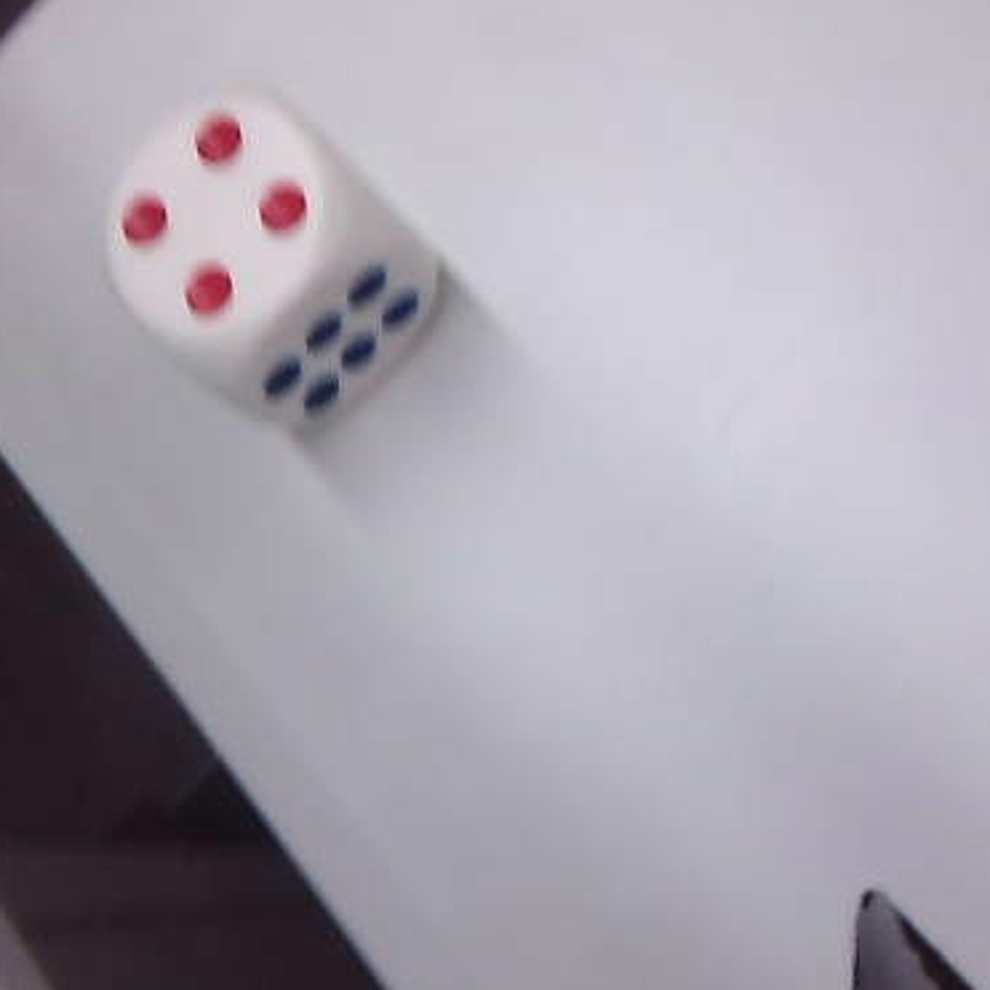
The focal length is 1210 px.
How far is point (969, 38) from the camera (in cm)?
41.1
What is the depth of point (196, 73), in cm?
49.5
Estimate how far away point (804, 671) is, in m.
0.383
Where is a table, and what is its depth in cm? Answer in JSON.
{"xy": [865, 334], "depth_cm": 40.1}
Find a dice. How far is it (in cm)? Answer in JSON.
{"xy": [262, 252], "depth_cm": 36.6}
